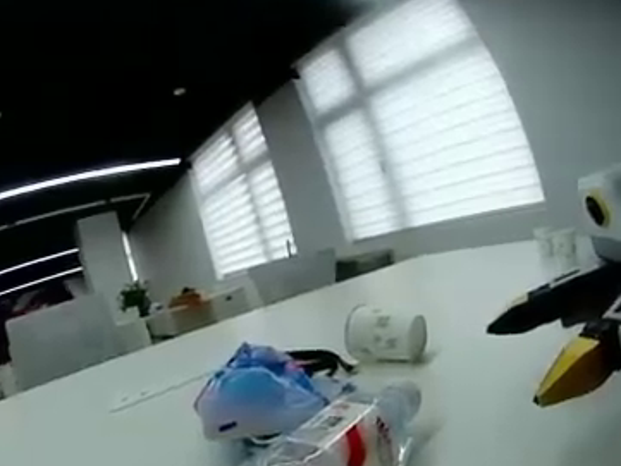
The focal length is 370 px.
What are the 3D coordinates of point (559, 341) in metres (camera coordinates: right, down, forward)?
(0.290, 0.097, 0.332)

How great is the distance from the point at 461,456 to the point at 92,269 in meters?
5.78

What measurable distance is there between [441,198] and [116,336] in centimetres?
219.8

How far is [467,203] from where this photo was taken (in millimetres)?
2344

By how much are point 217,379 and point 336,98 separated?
3053 millimetres

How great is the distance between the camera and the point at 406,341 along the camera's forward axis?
1.265 ft

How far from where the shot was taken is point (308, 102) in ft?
10.66

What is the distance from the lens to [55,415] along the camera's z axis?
47.9cm

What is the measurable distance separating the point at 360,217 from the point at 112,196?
4070 mm

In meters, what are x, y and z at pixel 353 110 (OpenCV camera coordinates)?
(0.375, -1.027, 2.912)

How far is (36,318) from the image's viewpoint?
110.7cm

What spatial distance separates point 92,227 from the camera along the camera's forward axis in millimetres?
5063

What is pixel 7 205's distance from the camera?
11.647 feet

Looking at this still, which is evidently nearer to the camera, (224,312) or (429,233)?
(429,233)

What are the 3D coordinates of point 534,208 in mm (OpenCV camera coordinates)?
(1396, -241, 1978)

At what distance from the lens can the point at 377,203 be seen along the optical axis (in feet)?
9.53

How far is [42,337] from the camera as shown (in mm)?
1091

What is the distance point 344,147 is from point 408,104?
711 mm

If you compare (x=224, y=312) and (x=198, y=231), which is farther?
(x=198, y=231)

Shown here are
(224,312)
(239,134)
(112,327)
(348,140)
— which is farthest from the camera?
(239,134)

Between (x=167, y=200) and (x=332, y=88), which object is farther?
(x=167, y=200)

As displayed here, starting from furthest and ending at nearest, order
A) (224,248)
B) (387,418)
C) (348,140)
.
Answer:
(224,248), (348,140), (387,418)

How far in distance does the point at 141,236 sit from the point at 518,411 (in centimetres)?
632.1
